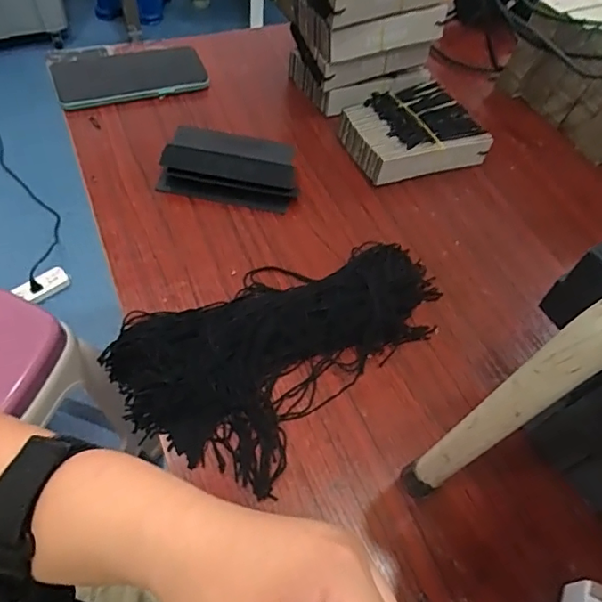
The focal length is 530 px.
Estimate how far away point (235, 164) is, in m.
0.504
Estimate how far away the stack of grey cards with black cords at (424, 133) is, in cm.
55.6
